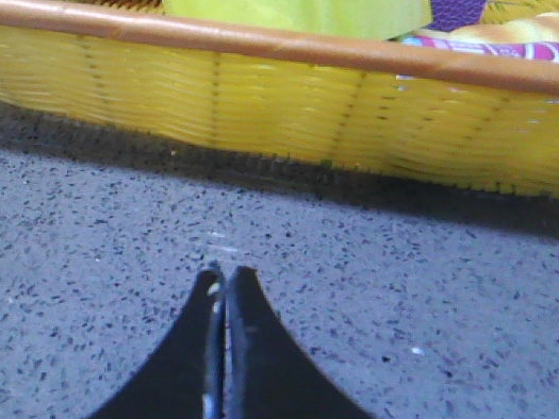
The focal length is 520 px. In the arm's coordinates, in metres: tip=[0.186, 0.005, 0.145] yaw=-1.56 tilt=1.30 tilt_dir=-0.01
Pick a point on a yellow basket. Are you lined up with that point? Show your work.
Yellow basket: at (377, 106)
Spot straight below the gripper: (219, 407)
Offset right in the picture: about 0.051 m
Offset up in the picture: about 0.074 m
Picture right, in the arm's axes = (cos(yaw), sin(yaw)) = (cos(-1.56), sin(-1.56)) = (0.011, -1.000)
Picture up, in the arm's axes = (-sin(yaw), cos(yaw)) = (1.000, 0.011)
Move = offset right * picture right + offset up * picture up = 0.051 * (0.011, -1.000) + 0.074 * (1.000, 0.011) = (0.075, -0.050) m
Goal = tip + move = (0.186, 0.005) + (0.075, -0.050) = (0.261, -0.045) m
Distance to move = sqrt(0.075^2 + (-0.050)^2) = 0.090 m
Lined up (within 0.02 m)? 0.090 >= 0.02, so no
